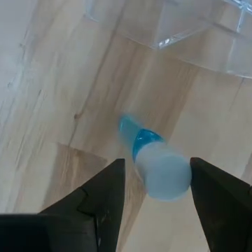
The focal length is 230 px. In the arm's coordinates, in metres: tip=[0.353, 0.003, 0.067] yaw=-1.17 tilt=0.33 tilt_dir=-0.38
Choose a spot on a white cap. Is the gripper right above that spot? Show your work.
White cap: pixel (162, 176)
Where the gripper would land: (160, 167)
Error right in the picture ~ -0.002 m
Error up in the picture ~ 0.000 m
Picture right, in the arm's axes = (cos(yaw), sin(yaw)) = (cos(-1.17), sin(-1.17)) = (0.390, -0.921)
Picture up, in the arm's axes = (-sin(yaw), cos(yaw)) = (0.921, 0.390)
Move = error right * picture right + error up * picture up = -0.002 * (0.390, -0.921) + 0.000 * (0.921, 0.390) = (-0.001, 0.002) m
New position = tip + move = (0.353, 0.003) + (-0.001, 0.002) = (0.352, 0.005) m
Distance to move = sqrt((-0.001)**2 + 0.002**2) = 0.002 m
Lined up (within 0.02 m)? 0.002 < 0.02, so yes
